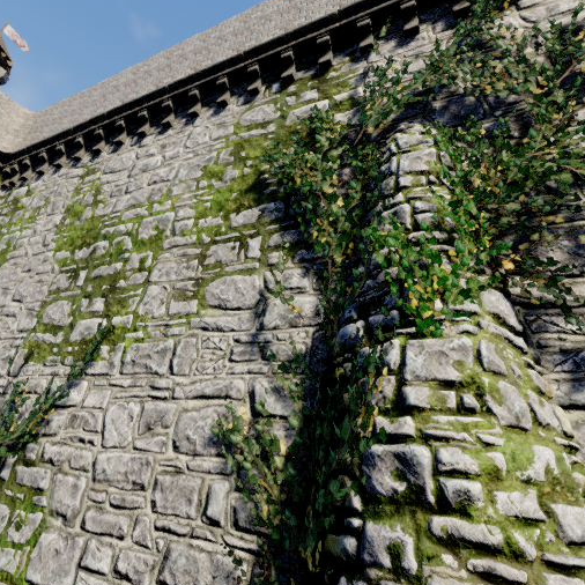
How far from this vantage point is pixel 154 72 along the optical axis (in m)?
11.7

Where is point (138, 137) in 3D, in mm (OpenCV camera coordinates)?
(-4951, -5002, 11237)

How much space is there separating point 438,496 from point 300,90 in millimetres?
8731

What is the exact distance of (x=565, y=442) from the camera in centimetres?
395

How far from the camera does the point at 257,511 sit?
204 inches

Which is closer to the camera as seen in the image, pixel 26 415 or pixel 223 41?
pixel 26 415

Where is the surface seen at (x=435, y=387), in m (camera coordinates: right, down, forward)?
(1.46, 0.96, 4.00)

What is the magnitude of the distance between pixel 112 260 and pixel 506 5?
10174 millimetres

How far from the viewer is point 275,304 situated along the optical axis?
6.47 m

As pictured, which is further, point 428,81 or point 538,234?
point 428,81

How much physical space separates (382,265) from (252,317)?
2.70m

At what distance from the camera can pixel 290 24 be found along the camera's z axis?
31.1 ft

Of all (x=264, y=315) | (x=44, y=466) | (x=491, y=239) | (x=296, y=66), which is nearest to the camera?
(x=491, y=239)

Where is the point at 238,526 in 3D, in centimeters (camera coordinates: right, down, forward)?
(-74, 313, 519)

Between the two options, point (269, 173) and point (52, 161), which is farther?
point (52, 161)

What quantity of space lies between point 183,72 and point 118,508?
1139 cm

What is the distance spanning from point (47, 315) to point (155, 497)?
227 inches

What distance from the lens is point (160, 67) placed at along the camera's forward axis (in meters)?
11.7

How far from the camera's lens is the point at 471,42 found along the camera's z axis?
683 cm

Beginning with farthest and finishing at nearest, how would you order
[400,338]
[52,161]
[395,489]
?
[52,161]
[400,338]
[395,489]

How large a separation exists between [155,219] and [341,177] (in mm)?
4765

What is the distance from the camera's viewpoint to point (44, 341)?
8601 millimetres

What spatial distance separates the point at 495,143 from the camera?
5639 millimetres
